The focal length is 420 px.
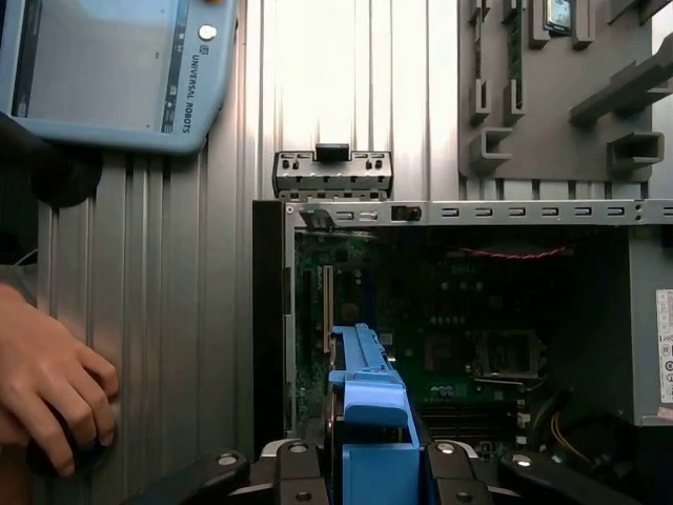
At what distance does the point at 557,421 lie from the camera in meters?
0.430

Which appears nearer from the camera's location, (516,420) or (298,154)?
(298,154)

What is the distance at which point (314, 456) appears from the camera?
0.340ft

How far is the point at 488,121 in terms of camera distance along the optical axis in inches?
17.24

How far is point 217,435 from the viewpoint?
0.437 meters

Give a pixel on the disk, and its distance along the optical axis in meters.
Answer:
(368,396), 0.121 meters

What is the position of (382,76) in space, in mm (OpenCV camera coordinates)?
(50, -197, 448)

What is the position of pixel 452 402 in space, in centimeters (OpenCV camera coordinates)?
(11.7, 14.6, 41.8)

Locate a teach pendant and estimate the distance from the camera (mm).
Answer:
(104, 62), 416 mm

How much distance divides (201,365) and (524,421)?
1.085 ft

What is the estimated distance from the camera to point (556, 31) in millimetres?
436

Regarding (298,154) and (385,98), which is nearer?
(298,154)

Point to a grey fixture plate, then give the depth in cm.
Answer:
(568,96), 44.0 cm

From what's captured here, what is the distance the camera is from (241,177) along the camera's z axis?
1.454ft

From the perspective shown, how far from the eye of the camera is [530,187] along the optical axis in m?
0.445

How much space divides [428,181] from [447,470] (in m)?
0.378

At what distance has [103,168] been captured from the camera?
44.2 cm

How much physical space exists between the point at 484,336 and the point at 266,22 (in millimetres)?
404

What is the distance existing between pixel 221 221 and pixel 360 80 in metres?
0.213

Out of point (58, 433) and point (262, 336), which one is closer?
point (262, 336)
